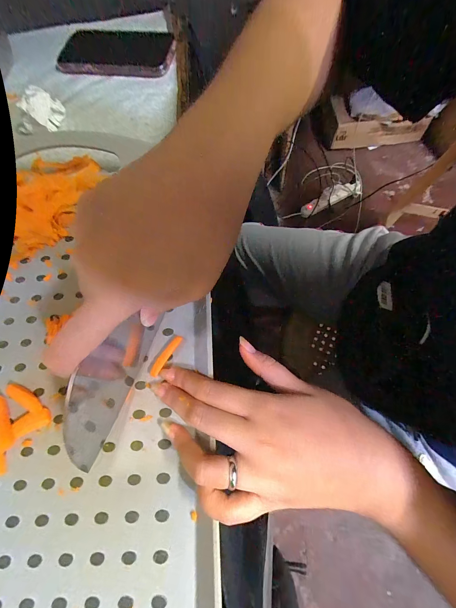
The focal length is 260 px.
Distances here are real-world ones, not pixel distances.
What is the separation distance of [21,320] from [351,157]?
1.451 meters

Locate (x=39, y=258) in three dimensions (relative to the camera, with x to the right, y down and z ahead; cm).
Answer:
(-18.5, -4.4, 25.2)

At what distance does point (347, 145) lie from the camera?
1224 millimetres

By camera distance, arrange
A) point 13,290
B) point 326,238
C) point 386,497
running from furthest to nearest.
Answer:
point 326,238 > point 13,290 > point 386,497

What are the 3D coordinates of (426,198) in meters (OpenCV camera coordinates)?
(0.828, -0.440, 1.071)

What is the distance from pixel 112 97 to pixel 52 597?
48.1 centimetres

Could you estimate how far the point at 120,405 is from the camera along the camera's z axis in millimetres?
200

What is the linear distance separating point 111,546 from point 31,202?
0.297 meters

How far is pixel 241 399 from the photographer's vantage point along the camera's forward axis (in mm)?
170

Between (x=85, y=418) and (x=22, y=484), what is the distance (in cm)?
5.9

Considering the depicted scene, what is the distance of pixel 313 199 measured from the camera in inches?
45.17

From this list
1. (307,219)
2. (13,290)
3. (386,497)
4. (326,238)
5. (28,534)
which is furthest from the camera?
(307,219)

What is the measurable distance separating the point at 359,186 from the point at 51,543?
137.9cm

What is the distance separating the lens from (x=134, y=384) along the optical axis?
8.06 inches

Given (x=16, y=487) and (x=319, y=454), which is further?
(x=16, y=487)

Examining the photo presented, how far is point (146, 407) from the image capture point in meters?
0.198

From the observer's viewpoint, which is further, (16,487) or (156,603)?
(16,487)

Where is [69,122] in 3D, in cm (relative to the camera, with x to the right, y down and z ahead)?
(-20.5, -23.4, 33.2)

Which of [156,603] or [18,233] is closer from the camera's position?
[156,603]

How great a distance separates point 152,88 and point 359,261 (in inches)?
15.75

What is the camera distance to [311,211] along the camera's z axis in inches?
44.43

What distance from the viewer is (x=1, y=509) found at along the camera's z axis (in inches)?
7.05

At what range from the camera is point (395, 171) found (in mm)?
1159
